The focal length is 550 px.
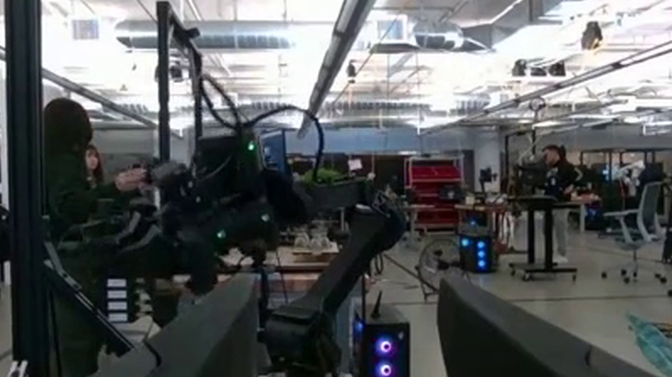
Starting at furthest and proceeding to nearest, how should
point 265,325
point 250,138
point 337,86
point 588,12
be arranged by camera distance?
point 337,86
point 588,12
point 265,325
point 250,138

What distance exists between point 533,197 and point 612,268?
1.165 metres

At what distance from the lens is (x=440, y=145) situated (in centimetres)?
577.5

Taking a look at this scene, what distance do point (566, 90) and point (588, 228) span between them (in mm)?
1525

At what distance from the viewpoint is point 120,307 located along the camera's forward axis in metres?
2.019

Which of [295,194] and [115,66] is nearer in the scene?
[295,194]

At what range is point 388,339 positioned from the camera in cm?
269.7

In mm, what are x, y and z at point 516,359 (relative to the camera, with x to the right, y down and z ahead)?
(25, 24, 76)

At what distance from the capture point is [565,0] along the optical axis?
15.072 feet

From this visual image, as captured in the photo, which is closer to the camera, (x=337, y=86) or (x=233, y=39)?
(x=233, y=39)

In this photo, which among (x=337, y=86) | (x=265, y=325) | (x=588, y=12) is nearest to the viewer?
(x=265, y=325)

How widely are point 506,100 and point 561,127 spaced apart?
2.182ft

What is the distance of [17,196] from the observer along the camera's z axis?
2.208 ft

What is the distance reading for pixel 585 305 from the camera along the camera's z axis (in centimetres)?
459.8

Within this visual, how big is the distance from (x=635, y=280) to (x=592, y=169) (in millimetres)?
1145

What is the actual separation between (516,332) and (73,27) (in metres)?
5.472

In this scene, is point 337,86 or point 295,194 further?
point 337,86

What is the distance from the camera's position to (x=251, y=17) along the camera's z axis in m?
5.077

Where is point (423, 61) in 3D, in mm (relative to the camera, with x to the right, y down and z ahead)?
(866, -1271, 5587)

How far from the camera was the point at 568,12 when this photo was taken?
4.920 metres

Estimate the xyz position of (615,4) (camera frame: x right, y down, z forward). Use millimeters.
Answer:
(2370, -1566, 4833)

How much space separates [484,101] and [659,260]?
2458 mm

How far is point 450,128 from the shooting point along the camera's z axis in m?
5.763
